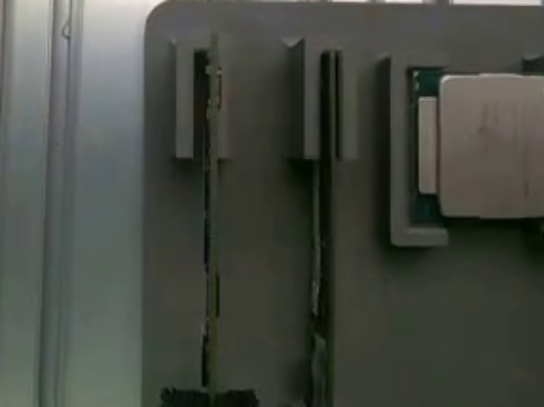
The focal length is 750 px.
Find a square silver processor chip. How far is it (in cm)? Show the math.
Position in the image: (499, 169)
Edge pixels: (501, 74), (501, 218)
Size in pixels = 218 - 74 = 144 px
True size: about 4.3 cm
Distance = focal length * true size / size in pixels = 750 * 4.3 / 144 = 22.4 cm
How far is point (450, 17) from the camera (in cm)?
23.6
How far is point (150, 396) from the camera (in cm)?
23.0
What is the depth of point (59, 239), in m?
0.236
